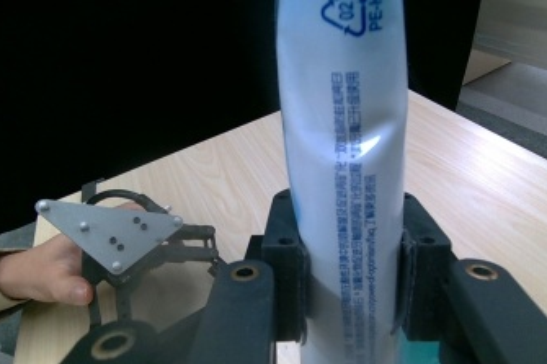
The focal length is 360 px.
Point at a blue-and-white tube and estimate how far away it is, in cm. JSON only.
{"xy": [340, 36], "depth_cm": 6.3}
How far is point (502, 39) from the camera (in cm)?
150.9
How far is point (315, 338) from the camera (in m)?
0.09
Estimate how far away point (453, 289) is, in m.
0.07
